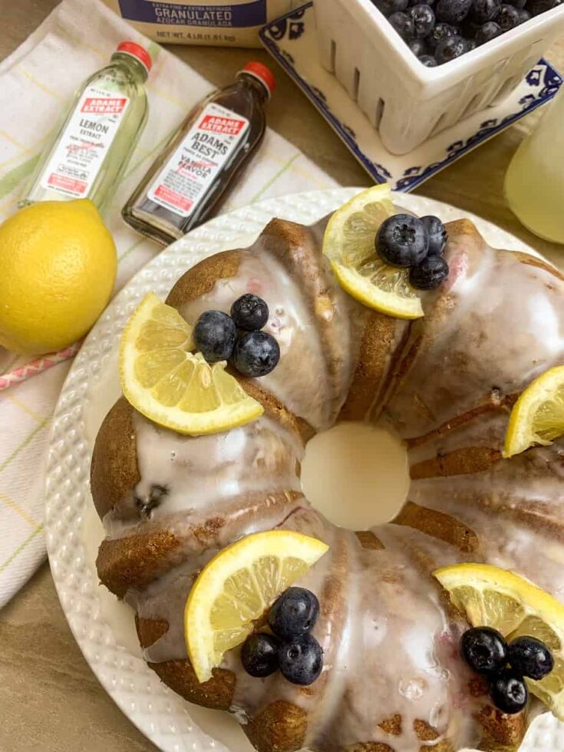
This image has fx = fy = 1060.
### The cluster of blueberry at <287, 641> less wide than 0.02 m?
no

### Give an estimate of the distance between the blueberry at <294, 613> and the bottle label at <199, 159>. (in m)
0.236 m

### For a two-finger grasp, how wide is the blueberry at <294, 613>, in m?
0.020 m

